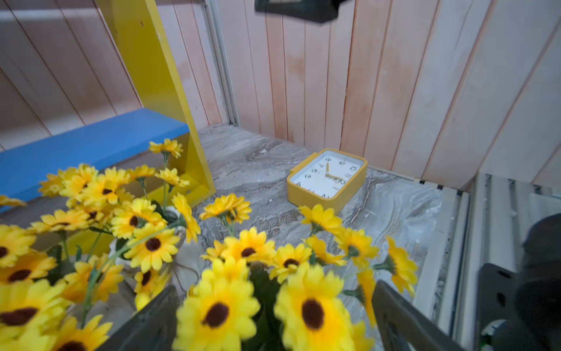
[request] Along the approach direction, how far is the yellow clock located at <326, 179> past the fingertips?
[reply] 257 millimeters
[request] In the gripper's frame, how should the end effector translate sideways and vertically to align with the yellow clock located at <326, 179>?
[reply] 92 millimeters to the right; 74 millimeters down
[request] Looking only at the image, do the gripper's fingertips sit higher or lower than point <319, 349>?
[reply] higher
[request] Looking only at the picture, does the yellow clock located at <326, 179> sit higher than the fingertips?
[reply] yes
